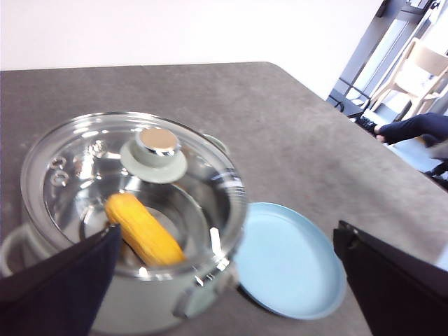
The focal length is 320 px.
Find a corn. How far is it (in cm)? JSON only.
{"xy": [143, 228], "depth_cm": 32.7}
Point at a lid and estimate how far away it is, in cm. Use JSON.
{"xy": [106, 176], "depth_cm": 41.6}
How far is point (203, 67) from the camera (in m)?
0.95
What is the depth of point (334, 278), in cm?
49.7
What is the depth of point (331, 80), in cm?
161.5
